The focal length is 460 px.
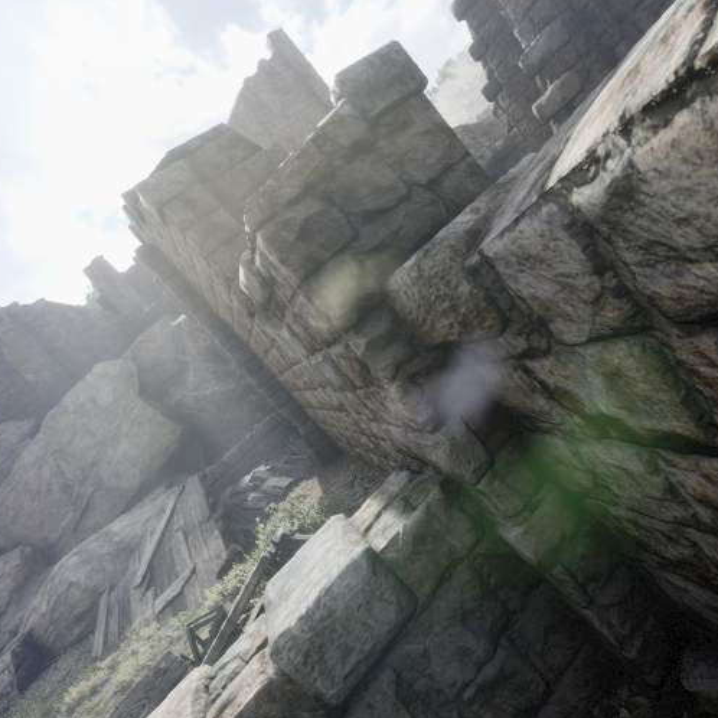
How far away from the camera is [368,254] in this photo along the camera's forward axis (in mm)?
2352

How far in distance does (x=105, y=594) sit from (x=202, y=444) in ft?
27.7

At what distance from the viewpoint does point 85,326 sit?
26.3m

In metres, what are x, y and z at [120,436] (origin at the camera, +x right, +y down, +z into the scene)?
(-9.91, 3.14, 20.43)

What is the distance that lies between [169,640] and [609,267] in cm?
988

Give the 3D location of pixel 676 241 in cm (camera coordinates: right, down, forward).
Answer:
(70, -26, 95)

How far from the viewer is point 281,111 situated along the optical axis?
3158 centimetres

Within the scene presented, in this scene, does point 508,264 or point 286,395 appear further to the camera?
point 286,395

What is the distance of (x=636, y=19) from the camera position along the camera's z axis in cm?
836

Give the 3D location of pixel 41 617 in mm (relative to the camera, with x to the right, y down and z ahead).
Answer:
(-8740, 7108, 14009)

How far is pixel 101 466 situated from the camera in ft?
66.3

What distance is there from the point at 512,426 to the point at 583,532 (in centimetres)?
75

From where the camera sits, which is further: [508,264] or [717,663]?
[717,663]

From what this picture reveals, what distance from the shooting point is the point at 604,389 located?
5.11 ft

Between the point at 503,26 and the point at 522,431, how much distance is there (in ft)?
39.6

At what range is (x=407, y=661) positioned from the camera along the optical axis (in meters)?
2.59

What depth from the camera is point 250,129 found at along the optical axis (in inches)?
1209

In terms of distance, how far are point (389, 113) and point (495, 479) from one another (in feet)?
6.76

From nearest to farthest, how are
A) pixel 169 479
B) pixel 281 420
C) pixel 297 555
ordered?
pixel 297 555 → pixel 281 420 → pixel 169 479

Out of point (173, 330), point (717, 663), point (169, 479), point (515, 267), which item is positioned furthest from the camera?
point (173, 330)

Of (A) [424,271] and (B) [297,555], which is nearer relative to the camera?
(A) [424,271]

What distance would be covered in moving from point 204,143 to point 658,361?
7.08 meters

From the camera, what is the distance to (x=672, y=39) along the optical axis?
86 centimetres
